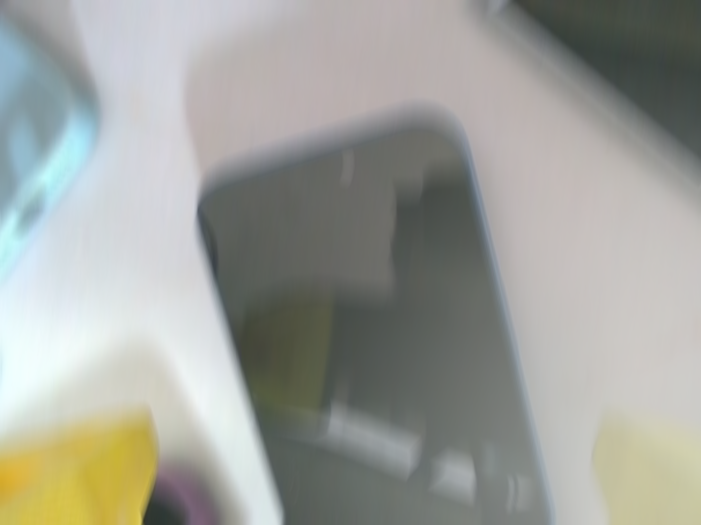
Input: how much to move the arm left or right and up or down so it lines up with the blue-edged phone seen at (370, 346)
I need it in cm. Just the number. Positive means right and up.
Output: (-0.1, 0.3)
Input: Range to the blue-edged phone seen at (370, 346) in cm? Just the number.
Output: 11.8
